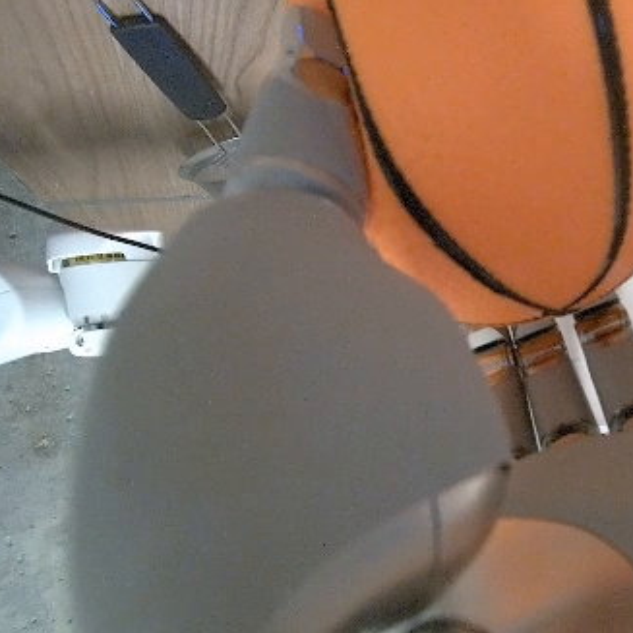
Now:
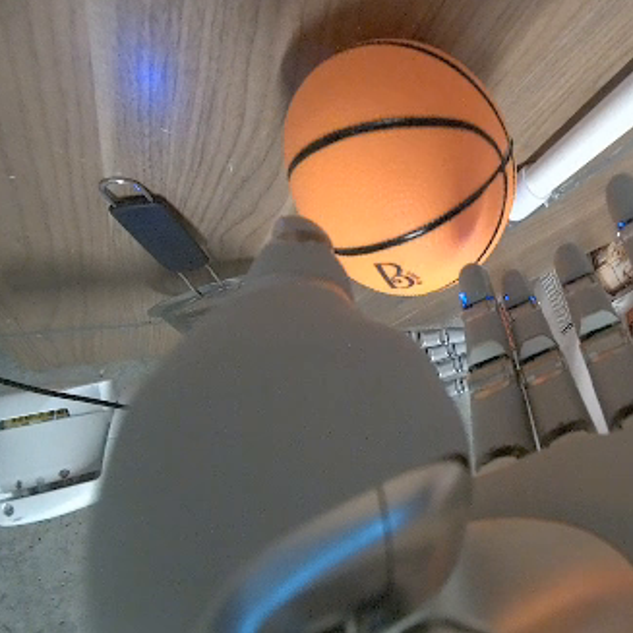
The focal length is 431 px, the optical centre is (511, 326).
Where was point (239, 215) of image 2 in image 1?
[249, 50]
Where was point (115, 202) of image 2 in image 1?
[115, 21]
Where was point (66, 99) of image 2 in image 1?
out of view
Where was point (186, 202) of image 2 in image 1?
[190, 26]
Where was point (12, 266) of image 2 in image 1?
[39, 111]
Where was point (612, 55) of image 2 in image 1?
out of view
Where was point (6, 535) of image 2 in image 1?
[95, 394]
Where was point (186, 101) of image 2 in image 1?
out of view
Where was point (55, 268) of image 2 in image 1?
[80, 116]
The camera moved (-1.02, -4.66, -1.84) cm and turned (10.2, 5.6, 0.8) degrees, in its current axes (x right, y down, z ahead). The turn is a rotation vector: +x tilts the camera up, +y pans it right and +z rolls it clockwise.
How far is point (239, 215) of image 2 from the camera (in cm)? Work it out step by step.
Same point in image 1: (249, 50)
Lens distortion: small, but non-square pixels can throw off triangulation
Estimated depth ≈ 34.8 cm
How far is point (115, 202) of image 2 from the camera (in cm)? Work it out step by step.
Same point in image 1: (115, 21)
Lens distortion: small, but non-square pixels can throw off triangulation
Estimated depth ≈ 28.8 cm
